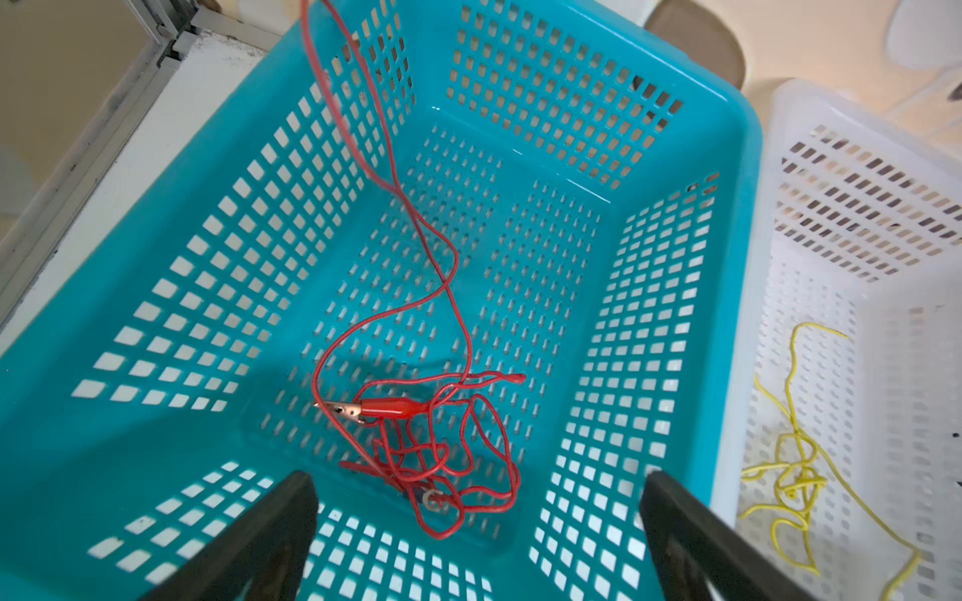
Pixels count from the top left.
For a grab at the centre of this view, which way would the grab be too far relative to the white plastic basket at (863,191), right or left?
Left
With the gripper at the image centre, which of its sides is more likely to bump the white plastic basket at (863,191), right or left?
Right
